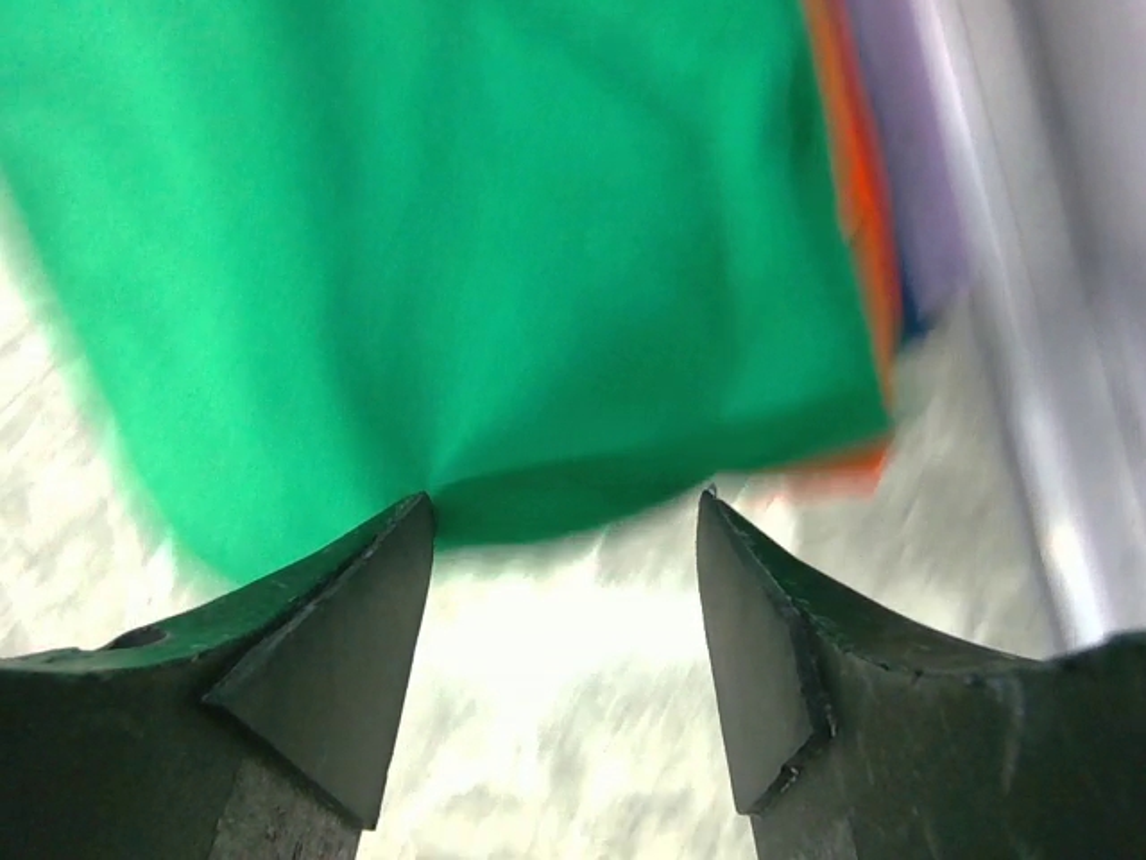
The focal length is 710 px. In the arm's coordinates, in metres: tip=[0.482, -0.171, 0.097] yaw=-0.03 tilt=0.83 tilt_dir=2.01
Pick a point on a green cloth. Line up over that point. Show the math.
Green cloth: at (504, 258)
Going straight down, the gripper lands at: (585, 501)
Gap right in the picture ≈ -0.019 m
Gap up in the picture ≈ 0.053 m
Picture right, in the arm's axes = (cos(yaw), sin(yaw)) = (cos(-0.03), sin(-0.03)) = (1.000, -0.030)
Picture up, in the arm's axes = (-sin(yaw), cos(yaw)) = (0.030, 1.000)
Move = gap right × picture right + gap up × picture up = -0.019 × (1.000, -0.030) + 0.053 × (0.030, 1.000) = (-0.017, 0.054) m
New position = tip + move = (0.482, -0.171) + (-0.017, 0.054) = (0.465, -0.117) m
Distance to move = √((-0.017)² + 0.054²) = 0.057 m
Lined up before the move (within 0.02 m)? 0.057 ≥ 0.02, so no
